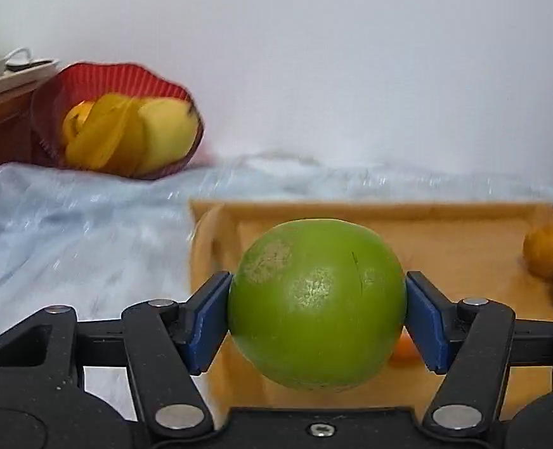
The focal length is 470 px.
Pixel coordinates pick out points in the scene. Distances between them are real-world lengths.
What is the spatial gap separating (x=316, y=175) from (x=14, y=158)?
0.369m

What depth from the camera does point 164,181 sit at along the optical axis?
17.96 inches

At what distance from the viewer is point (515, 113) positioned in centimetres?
72.7

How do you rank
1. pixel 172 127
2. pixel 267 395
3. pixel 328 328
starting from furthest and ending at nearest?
pixel 172 127
pixel 267 395
pixel 328 328

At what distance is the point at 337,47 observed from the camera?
2.201ft

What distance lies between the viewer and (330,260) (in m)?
0.126

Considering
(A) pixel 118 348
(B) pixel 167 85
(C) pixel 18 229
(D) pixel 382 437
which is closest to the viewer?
(D) pixel 382 437

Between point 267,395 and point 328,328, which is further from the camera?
point 267,395

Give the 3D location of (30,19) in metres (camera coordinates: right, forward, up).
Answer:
(-0.396, 0.620, 0.305)

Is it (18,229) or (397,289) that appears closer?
(397,289)

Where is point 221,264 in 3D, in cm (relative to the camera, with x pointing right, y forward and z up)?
(-3.9, 33.1, -2.8)

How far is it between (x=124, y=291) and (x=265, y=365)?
215mm

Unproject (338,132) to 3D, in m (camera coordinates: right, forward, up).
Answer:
(0.097, 0.727, 0.143)

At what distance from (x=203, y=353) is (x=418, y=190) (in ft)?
1.665

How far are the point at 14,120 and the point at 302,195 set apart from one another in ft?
1.141

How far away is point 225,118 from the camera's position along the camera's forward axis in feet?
2.322

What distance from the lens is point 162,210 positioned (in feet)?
1.419

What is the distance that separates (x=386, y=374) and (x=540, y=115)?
2.246 ft

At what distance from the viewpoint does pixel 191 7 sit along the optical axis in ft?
2.082

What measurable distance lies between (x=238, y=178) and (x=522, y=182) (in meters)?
0.459

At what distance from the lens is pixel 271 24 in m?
0.652

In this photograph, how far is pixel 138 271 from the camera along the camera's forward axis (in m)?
0.343

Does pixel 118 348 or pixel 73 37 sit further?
pixel 73 37
